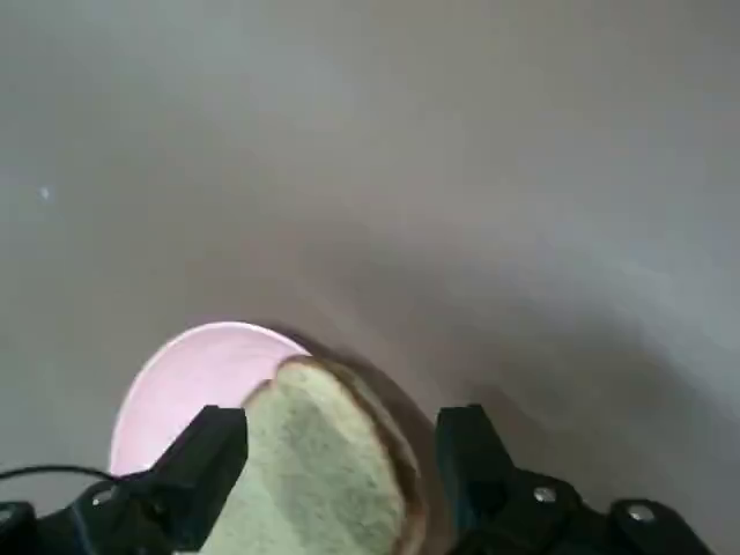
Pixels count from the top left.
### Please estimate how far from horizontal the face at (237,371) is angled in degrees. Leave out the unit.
25

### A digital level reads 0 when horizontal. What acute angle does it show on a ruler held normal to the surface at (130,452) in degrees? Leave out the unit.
55

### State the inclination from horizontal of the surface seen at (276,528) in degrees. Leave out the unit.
10

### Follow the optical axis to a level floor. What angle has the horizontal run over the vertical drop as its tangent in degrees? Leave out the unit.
26

